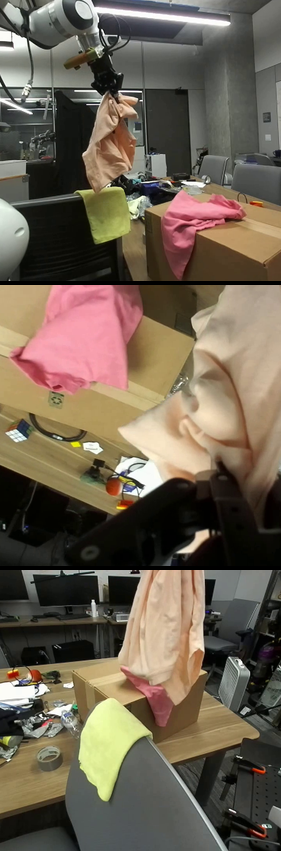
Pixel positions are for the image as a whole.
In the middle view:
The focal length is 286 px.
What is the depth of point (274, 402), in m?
0.142
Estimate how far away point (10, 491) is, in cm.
233.3
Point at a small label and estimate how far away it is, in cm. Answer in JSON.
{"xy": [56, 399], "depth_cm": 67.7}
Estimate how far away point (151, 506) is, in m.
0.105
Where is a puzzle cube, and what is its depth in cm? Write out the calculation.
Location: (19, 430)
Edges: (12, 440), (28, 423)
Size in the image = √((28 - 12)² + (440 - 423)²) = 23 px
True size ≈ 8.6 cm
Depth = focal length · true size / size in the image = 286 · 8.6 / 23 = 106.9 cm
